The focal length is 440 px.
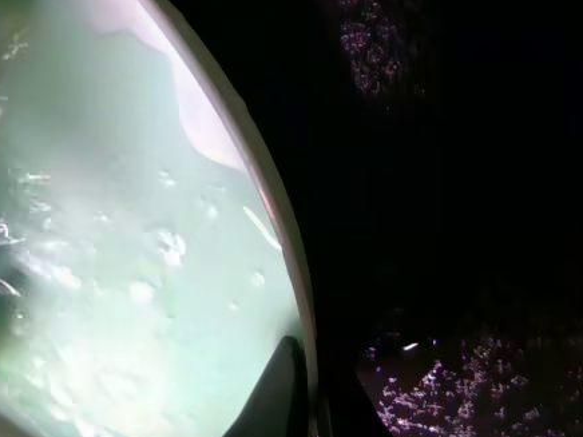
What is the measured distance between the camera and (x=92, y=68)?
0.091 m

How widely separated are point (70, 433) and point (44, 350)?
2.9cm

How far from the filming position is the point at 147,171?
96mm

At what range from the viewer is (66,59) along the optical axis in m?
0.092

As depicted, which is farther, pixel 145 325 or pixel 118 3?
pixel 145 325

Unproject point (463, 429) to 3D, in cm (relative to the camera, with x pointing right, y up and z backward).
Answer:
(3.8, -4.7, -9.4)

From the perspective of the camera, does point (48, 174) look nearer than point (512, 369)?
No

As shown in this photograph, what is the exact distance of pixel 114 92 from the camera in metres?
0.091

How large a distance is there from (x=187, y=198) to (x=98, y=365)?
6.7 centimetres

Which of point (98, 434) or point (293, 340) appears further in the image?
point (98, 434)

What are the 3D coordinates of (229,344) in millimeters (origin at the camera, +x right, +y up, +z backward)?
(-15, -30, -106)

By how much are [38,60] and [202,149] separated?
0.042 m

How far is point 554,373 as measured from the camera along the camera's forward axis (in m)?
0.082

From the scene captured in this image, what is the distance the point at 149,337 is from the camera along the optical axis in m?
0.116

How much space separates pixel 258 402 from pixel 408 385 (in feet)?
0.140

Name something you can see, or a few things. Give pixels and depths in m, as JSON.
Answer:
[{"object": "tray", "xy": [167, 243], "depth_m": 0.102}, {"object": "plate", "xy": [121, 243], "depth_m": 0.107}]

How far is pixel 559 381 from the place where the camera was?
0.270 feet

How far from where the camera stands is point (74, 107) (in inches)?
3.79
